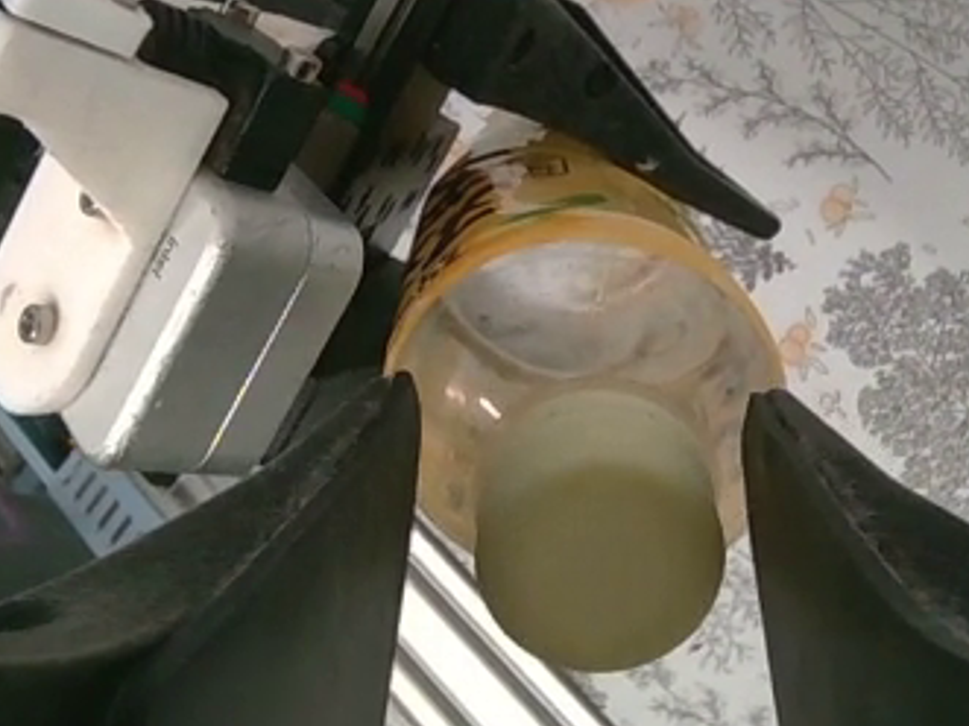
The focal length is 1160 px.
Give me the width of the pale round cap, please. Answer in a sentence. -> Side to side, the width of the pale round cap is about 1.2in.
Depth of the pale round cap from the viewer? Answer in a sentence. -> The distance from the camera to the pale round cap comes out to 5.4in.
